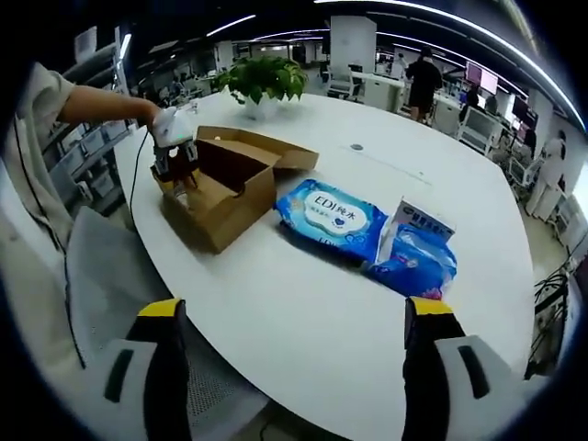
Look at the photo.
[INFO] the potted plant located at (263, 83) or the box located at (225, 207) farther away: The potted plant.
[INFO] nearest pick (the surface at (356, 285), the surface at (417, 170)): The surface at (356, 285).
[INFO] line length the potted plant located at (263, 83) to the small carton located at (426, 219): 70.0 centimeters.
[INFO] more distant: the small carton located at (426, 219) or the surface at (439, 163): The surface at (439, 163).
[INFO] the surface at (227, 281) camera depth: 27.6 centimeters.
